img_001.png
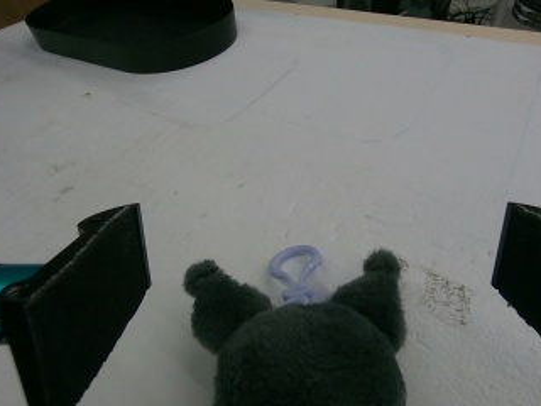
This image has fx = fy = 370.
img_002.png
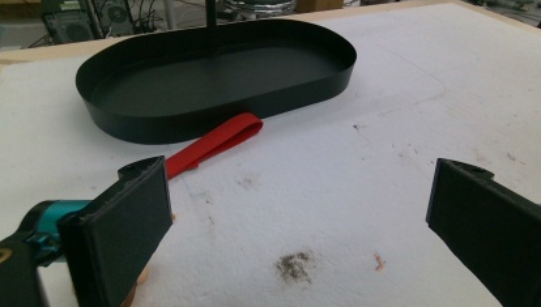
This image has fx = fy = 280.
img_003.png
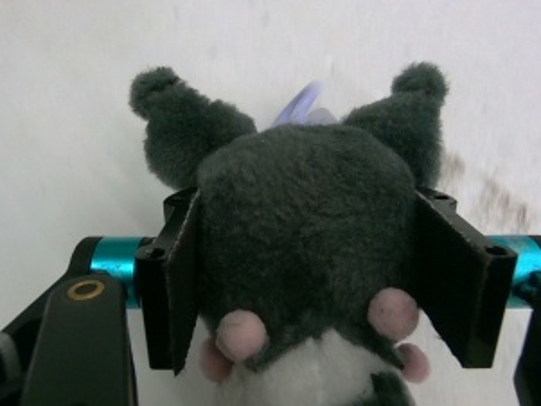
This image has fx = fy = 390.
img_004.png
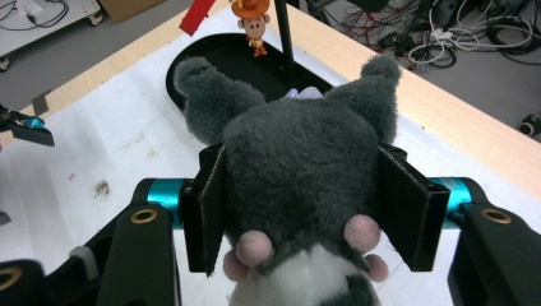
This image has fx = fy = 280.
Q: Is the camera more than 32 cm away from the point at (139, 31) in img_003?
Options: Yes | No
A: No
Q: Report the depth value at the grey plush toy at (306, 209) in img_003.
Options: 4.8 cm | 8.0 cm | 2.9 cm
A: 8.0 cm
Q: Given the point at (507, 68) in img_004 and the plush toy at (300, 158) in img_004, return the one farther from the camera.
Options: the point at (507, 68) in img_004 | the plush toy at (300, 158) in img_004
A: the point at (507, 68) in img_004
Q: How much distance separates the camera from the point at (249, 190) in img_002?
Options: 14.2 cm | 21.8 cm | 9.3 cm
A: 21.8 cm
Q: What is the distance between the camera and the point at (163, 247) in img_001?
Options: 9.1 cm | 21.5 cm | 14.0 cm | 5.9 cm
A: 21.5 cm
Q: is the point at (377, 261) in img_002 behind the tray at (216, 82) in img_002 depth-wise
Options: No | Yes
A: No
